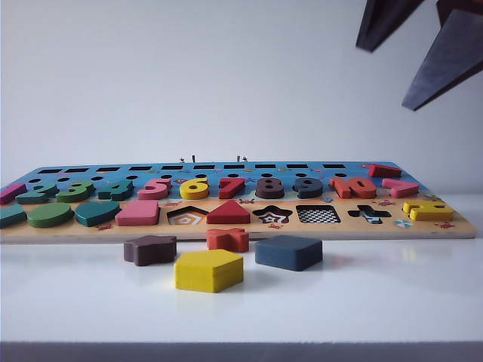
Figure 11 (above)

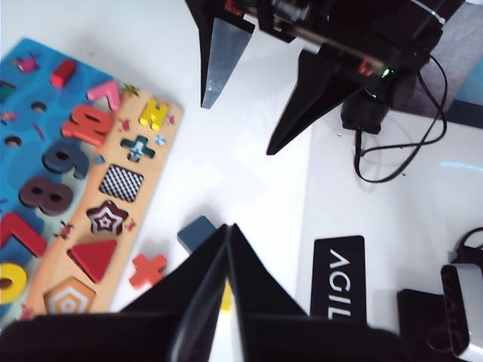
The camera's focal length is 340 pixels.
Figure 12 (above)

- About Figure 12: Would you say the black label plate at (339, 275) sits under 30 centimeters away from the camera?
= no
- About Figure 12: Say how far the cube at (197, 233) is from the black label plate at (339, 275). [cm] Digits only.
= 23.0
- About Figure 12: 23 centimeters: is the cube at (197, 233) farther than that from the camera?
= yes
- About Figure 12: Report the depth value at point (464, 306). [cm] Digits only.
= 35.6
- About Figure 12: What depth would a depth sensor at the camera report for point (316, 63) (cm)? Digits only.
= 22.2
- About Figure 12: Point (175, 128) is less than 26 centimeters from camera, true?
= no
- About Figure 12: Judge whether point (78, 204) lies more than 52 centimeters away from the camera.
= no
